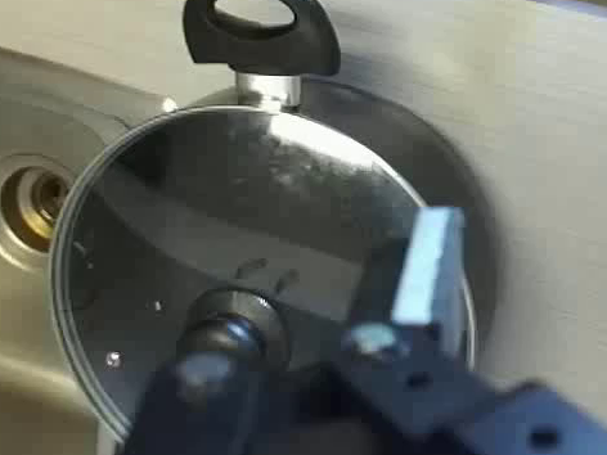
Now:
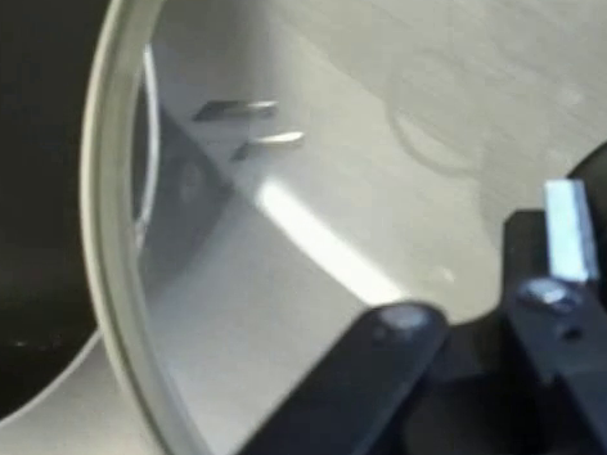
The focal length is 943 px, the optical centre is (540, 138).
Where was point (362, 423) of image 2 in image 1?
on the gripper
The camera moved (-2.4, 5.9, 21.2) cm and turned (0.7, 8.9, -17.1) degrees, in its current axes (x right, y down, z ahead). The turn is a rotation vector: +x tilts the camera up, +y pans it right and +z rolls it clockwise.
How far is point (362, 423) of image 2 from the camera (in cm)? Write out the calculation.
Same point in image 1: it moves with the camera, so can't triangulate
Depth by eye ≈ 9.9 cm
